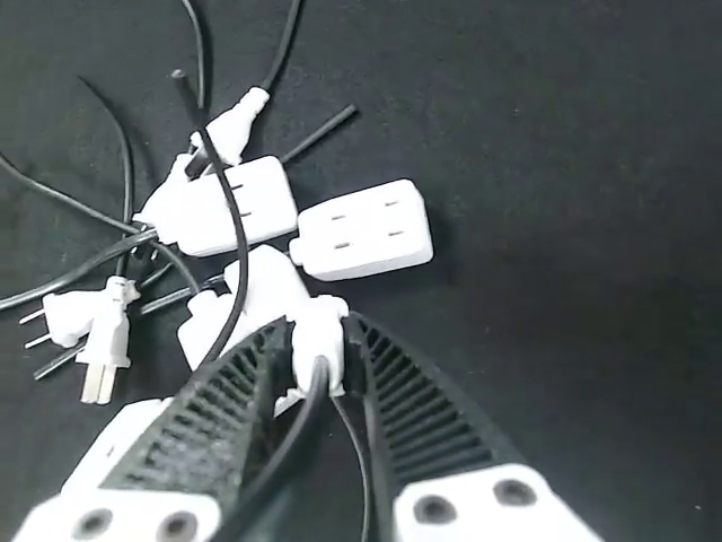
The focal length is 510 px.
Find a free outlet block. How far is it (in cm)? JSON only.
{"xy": [361, 238], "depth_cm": 19.1}
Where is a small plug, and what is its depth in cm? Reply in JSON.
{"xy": [230, 131], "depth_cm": 23.1}
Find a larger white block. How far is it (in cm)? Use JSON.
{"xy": [221, 203], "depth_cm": 20.5}
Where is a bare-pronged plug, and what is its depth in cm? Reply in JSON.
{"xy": [87, 318], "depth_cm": 22.6}
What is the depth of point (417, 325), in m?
0.199
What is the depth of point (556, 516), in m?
0.074
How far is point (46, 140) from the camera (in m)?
0.268
